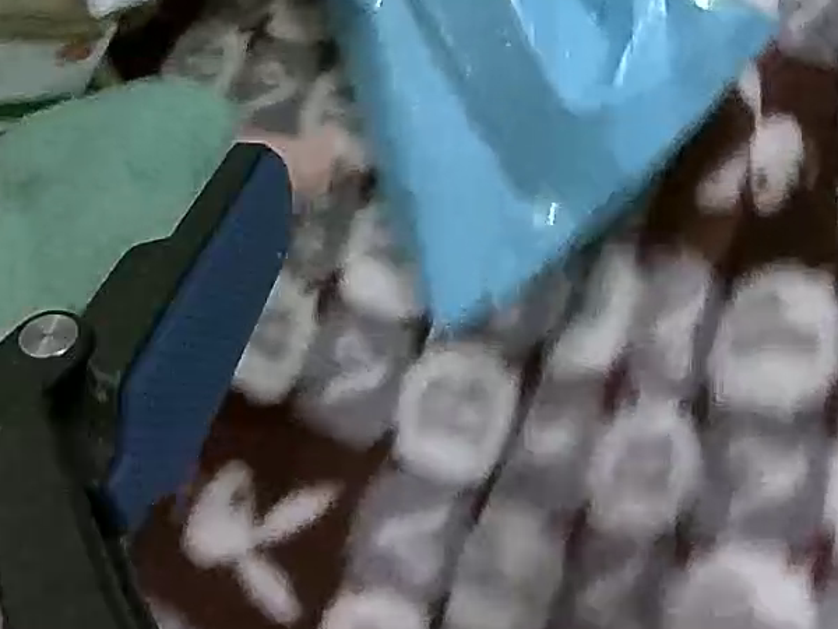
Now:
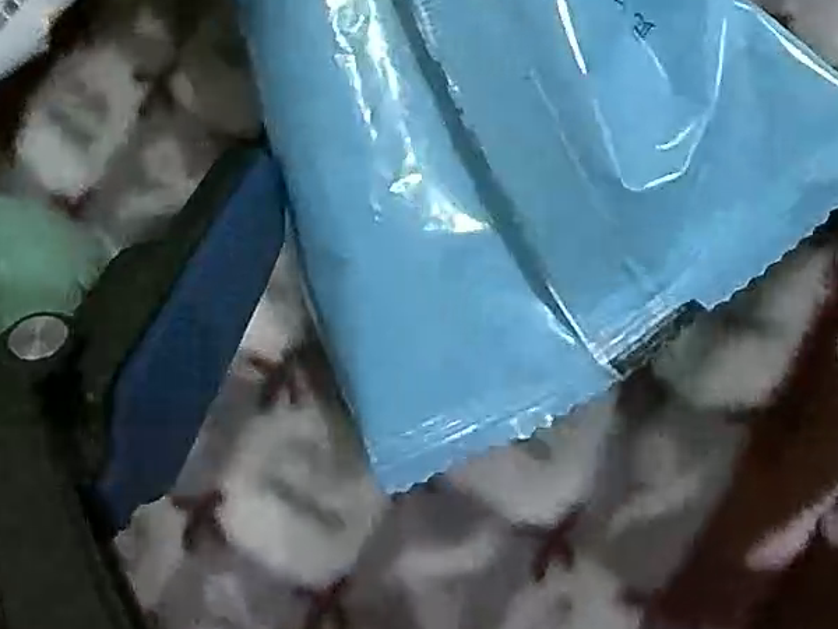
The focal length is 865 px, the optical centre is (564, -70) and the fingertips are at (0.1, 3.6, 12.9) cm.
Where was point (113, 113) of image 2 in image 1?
[227, 57]
